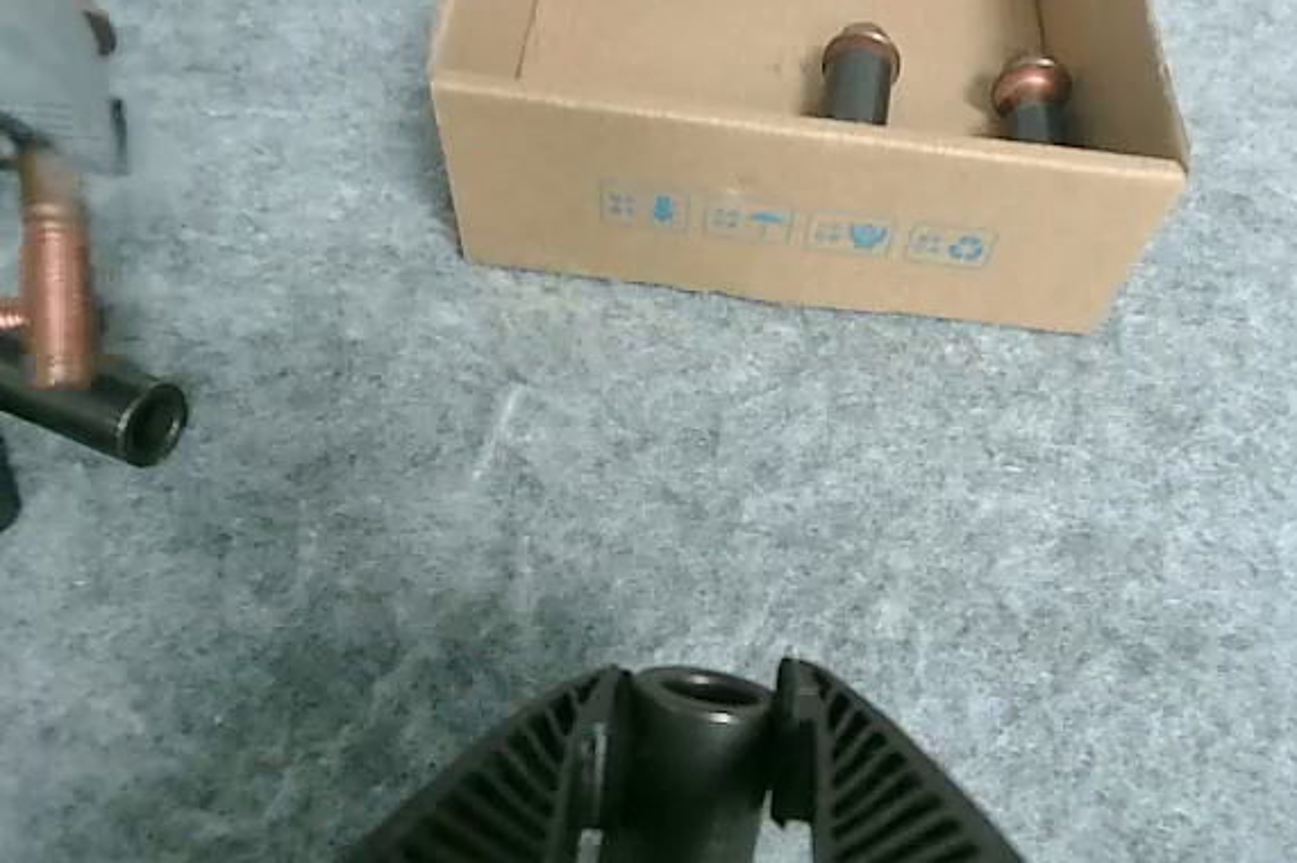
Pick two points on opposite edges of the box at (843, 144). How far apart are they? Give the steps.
Actual size ≈ 15.5 cm
Edges: (441, 144), (1186, 144)
Apparent size = 1186 − 441 = 745 px
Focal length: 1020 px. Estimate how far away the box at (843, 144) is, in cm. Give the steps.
Distance from the camera = focal length × actual size ÷ apparent size = 1020 × 15.5 ÷ 745 = 21.2 cm
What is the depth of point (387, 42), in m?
0.28
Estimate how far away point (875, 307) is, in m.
0.24
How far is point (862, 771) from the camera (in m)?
0.11
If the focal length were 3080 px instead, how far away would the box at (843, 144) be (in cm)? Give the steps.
Distance from the camera = focal length × actual size ÷ apparent size = 3080 × 15.5 ÷ 745 = 64.1 cm
